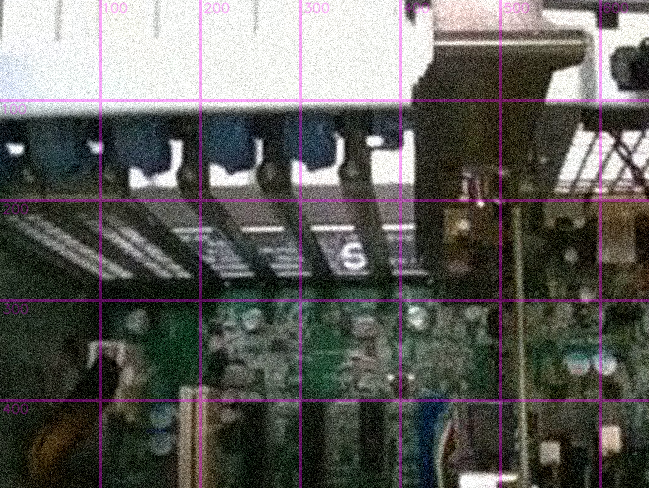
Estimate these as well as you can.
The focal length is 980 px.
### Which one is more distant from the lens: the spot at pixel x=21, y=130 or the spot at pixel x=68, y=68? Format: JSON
{"value": "spot at pixel x=21, y=130"}

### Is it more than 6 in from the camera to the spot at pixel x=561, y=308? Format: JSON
{"value": true}

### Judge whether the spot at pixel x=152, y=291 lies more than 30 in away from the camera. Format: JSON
{"value": false}

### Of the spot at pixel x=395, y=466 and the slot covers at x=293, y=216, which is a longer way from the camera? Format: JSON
{"value": "spot at pixel x=395, y=466"}

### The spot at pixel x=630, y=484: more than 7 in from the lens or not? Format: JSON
{"value": true}

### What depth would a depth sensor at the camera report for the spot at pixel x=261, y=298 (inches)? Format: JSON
{"value_in": 13.9}

